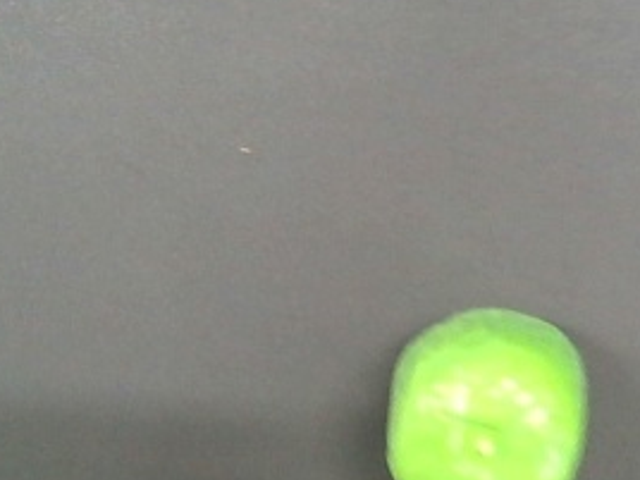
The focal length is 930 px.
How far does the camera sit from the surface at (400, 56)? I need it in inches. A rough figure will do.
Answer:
14 in
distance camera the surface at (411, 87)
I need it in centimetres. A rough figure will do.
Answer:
35 cm
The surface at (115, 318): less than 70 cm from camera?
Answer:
yes
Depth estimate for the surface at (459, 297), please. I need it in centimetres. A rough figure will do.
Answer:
35 cm
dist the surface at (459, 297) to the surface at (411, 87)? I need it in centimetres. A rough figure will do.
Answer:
8 cm
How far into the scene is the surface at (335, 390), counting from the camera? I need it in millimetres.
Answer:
362 mm
